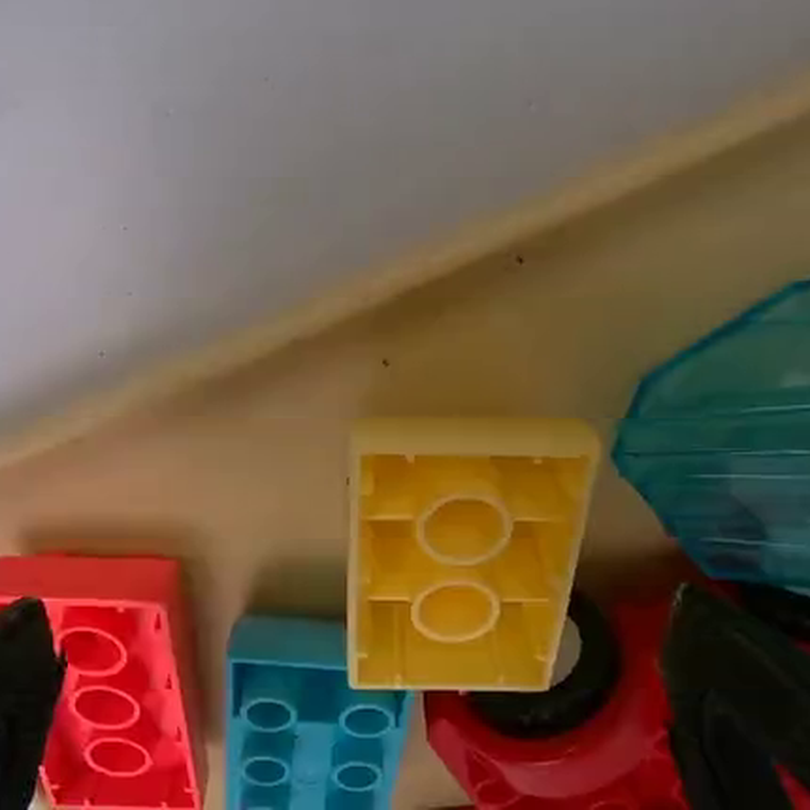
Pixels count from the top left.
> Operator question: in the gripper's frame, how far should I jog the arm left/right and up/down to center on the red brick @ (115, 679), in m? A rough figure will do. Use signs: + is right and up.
(-0.05, -0.04)
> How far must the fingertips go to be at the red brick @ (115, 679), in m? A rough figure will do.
0.07
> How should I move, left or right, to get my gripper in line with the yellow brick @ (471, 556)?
right
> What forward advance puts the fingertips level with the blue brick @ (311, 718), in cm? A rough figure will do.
2
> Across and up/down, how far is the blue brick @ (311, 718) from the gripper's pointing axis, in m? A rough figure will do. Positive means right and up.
(-0.01, -0.04)
